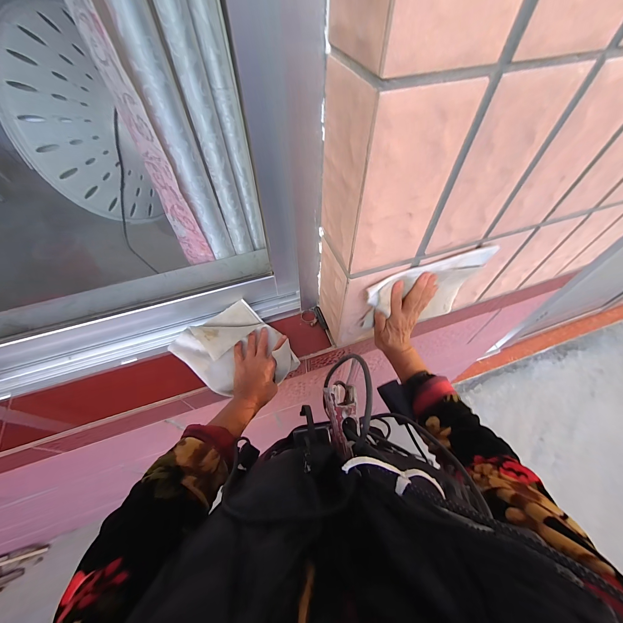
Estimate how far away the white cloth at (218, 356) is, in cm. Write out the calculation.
Opposite edges: (209, 319), (278, 384)
True size ≈ 18.3 cm
Size in the image = √((278 - 209)² + (384 - 319)²) = 95 px
Focal length ≈ 270 px
Depth = focal length × true size / size in the image = 270 × 18.3 / 95 = 52.0 cm
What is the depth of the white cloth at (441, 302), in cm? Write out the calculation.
Opposite edges: (366, 290), (497, 251)
True size ≈ 23.1 cm
Size in the image = √((497 - 366)² + (290 - 251)²) = 137 px
Depth = focal length × true size / size in the image = 270 × 23.1 / 137 = 45.5 cm
